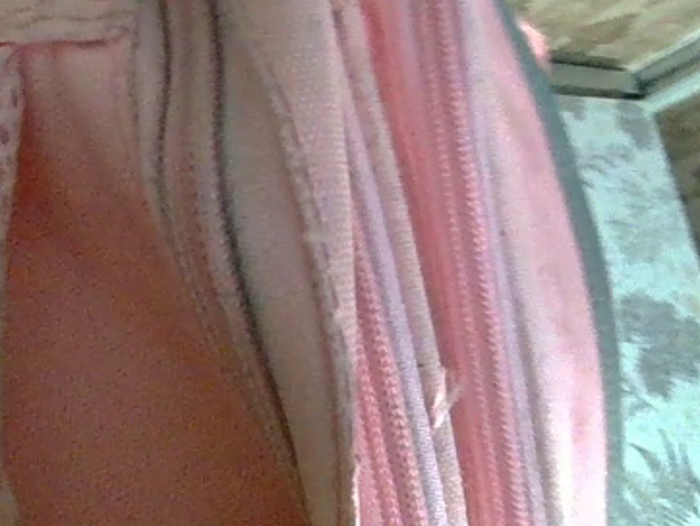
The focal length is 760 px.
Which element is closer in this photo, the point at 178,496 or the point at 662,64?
the point at 178,496

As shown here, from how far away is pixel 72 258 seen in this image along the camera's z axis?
9.1cm

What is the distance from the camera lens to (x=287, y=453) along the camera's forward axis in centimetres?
7.7

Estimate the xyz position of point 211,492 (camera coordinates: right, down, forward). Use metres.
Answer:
(-0.016, 0.027, 0.088)

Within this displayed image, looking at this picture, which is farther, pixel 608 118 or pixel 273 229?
pixel 608 118

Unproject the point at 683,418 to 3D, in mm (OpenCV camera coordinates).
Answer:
(266, 124, 602)

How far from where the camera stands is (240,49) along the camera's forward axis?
83mm

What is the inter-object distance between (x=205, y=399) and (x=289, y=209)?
27 mm

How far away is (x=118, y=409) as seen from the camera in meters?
0.090

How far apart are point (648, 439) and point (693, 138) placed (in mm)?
335

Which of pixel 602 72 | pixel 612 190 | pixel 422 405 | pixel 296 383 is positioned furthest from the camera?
pixel 602 72

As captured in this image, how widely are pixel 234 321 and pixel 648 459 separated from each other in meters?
0.552

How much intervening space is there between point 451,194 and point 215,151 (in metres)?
0.039

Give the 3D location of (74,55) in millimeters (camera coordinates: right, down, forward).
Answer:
(-33, -25, 89)

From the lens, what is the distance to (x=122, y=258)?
0.090 m

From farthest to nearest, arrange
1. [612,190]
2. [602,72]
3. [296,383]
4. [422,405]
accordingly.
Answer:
[602,72] > [612,190] > [422,405] > [296,383]

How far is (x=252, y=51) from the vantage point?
82 millimetres

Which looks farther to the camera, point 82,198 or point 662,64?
point 662,64

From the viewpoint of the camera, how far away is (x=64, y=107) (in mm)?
88

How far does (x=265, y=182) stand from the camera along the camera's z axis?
78 millimetres

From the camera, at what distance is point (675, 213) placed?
26.98 inches

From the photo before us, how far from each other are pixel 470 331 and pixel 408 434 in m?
0.018
